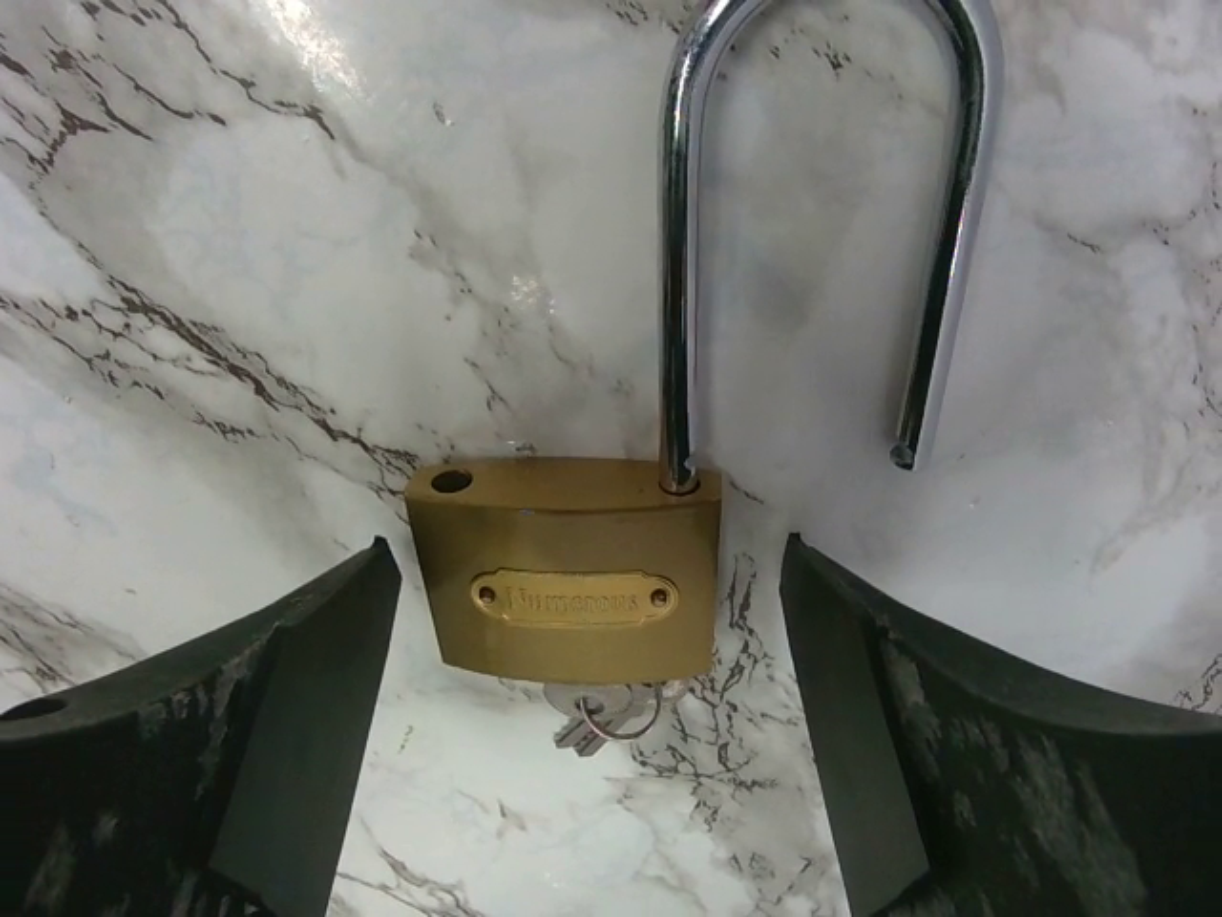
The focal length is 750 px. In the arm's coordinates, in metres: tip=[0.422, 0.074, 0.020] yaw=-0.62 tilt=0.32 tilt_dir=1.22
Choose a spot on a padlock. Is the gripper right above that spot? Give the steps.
Padlock: at (569, 568)
Going straight down, the gripper lands at: (585, 561)
Error right in the image ≈ -0.001 m
Error up in the image ≈ 0.007 m
Image right, in the arm's axes = (cos(yaw), sin(yaw)) = (cos(-0.62), sin(-0.62)) = (0.814, -0.581)
Image up, in the arm's axes = (-sin(yaw), cos(yaw)) = (0.581, 0.814)
Move = error right * image right + error up * image up = -0.001 * (0.814, -0.581) + 0.007 * (0.581, 0.814) = (0.003, 0.006) m
Goal = tip + move = (0.422, 0.074) + (0.003, 0.006) = (0.425, 0.080) m
Length of the move = sqrt(0.003^2 + 0.006^2) = 0.007 m
Lined up (within 0.02 m)? 0.007 < 0.02, so yes
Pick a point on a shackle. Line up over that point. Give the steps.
Shackle: at (982, 104)
Going straight down, the gripper lands at: (585, 561)
Error right in the image ≈ 0.058 m
Error up in the image ≈ 0.083 m
Image right, in the arm's axes = (cos(yaw), sin(yaw)) = (cos(-0.62), sin(-0.62)) = (0.814, -0.581)
Image up, in the arm's axes = (-sin(yaw), cos(yaw)) = (0.581, 0.814)
Move = error right * image right + error up * image up = 0.058 * (0.814, -0.581) + 0.083 * (0.581, 0.814) = (0.095, 0.034) m
Goal = tip + move = (0.422, 0.074) + (0.095, 0.034) = (0.517, 0.108) m
Length of the move = sqrt(0.095^2 + 0.034^2) = 0.101 m
Lined up before moving (within 0.02 m)? 0.101 >= 0.02, so no
